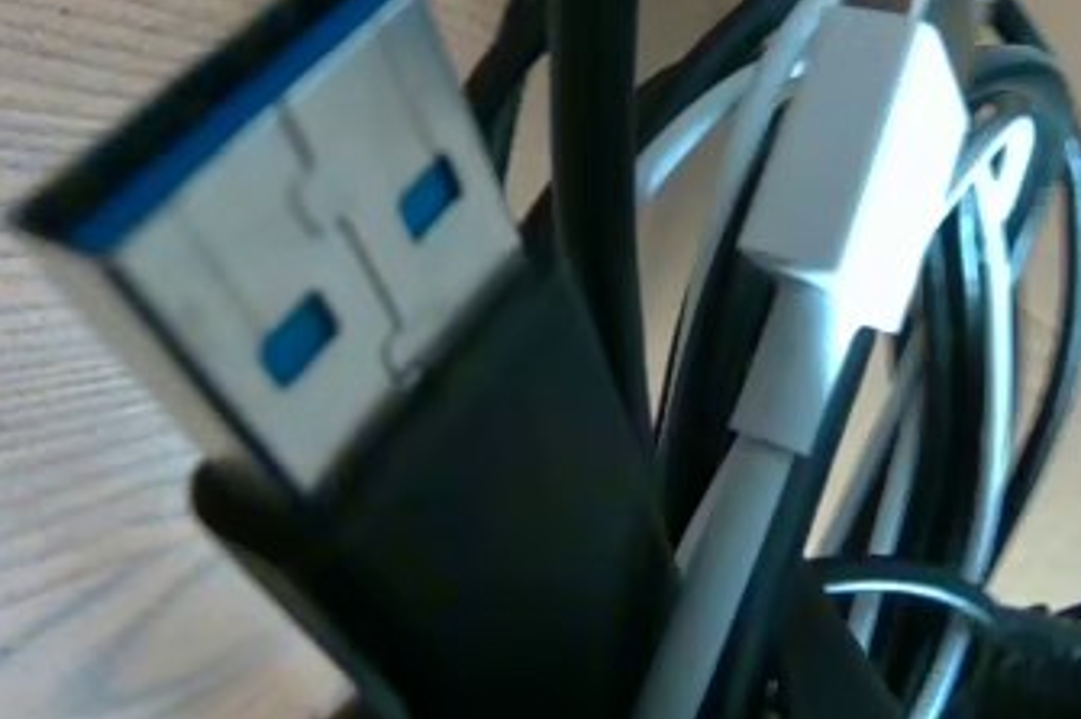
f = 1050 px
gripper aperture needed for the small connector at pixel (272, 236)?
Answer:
Approximately 1.9cm.
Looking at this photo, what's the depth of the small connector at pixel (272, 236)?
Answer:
About 4.6cm from the camera.
